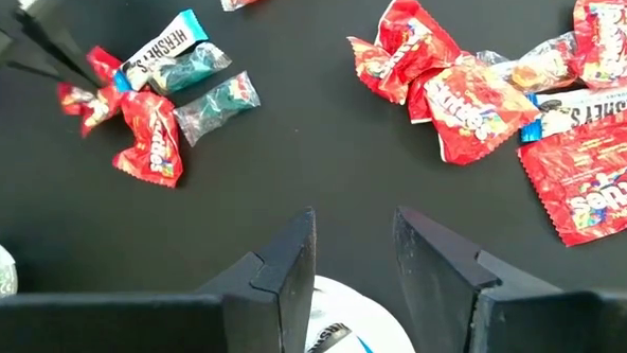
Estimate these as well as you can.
Tell me which way, left or right, the TCP should go for the red sweet at column 614, row 62.
A: left
B: right

B

What's the camera's distance to the red sweet at column 614, row 62?
A: 22.3 cm
B: 31.8 cm

A

Report the distance the red candy packet at column 591, row 165 lies ahead of the fingertips along the gripper's heading.
A: 11.3 cm
B: 22.5 cm

A

is the red candy packet at column 591, row 165 left of the jaws
A: Yes
B: No

B

